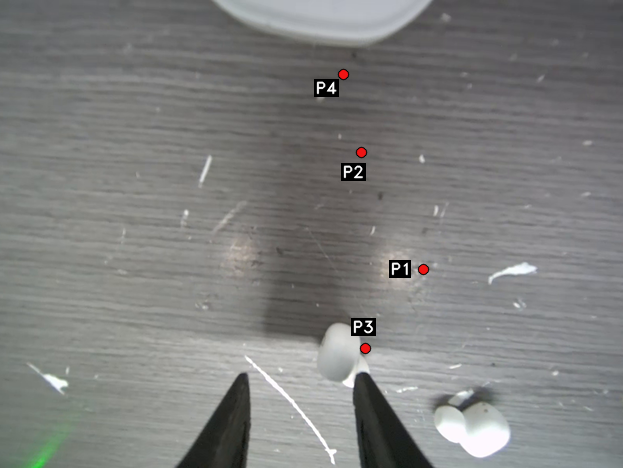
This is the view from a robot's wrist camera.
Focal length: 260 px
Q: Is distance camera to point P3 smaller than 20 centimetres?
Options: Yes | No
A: Yes
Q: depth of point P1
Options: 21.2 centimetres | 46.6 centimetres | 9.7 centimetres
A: 9.7 centimetres
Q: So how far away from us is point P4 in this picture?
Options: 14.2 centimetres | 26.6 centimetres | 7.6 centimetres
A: 7.6 centimetres
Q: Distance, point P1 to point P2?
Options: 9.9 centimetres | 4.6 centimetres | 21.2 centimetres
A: 4.6 centimetres
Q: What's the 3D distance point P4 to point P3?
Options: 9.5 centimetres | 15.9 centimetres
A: 9.5 centimetres
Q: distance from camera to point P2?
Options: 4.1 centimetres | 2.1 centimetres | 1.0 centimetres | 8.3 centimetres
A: 8.3 centimetres
